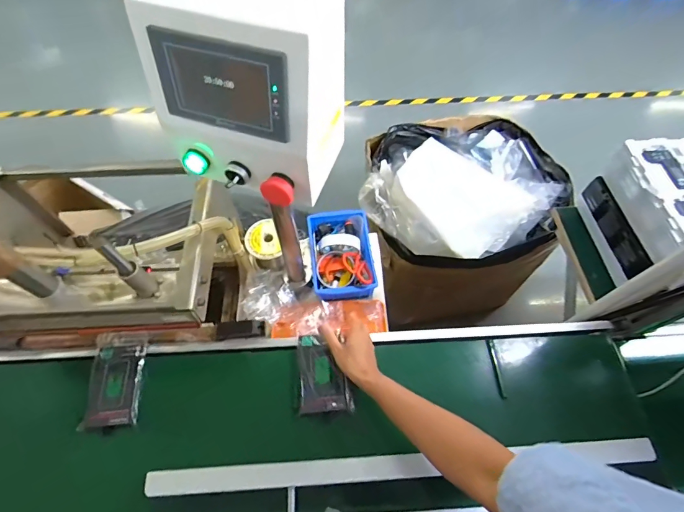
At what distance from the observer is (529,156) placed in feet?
3.934

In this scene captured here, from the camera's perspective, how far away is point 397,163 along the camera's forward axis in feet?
4.195

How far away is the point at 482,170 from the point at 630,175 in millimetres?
408

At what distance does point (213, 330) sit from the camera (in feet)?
2.302

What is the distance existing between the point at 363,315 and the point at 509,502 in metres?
0.443

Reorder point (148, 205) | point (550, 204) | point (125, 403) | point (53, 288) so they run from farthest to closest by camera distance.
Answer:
point (148, 205)
point (550, 204)
point (125, 403)
point (53, 288)

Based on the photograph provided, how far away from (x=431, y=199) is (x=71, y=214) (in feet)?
4.257

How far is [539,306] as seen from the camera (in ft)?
4.737

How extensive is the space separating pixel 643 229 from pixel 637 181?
0.094 metres

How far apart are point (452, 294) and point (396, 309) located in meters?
0.199

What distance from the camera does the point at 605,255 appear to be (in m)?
0.844

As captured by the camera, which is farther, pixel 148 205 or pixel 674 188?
pixel 148 205

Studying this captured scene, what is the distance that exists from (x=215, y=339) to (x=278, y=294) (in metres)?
0.165

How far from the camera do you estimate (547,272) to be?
1.402 m

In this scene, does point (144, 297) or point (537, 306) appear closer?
point (144, 297)

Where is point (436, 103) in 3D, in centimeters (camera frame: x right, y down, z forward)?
(51.9, -84.0, 207.8)

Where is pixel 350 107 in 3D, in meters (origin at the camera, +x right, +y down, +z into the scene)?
(0.046, -0.814, 2.074)

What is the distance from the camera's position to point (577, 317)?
0.933 m

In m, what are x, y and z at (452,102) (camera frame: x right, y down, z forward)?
(0.625, -0.867, 2.137)

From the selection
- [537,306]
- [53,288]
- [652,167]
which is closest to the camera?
[53,288]

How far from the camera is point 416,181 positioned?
1.249 m

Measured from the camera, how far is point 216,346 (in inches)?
27.71

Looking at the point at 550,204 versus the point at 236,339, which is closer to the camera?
the point at 236,339
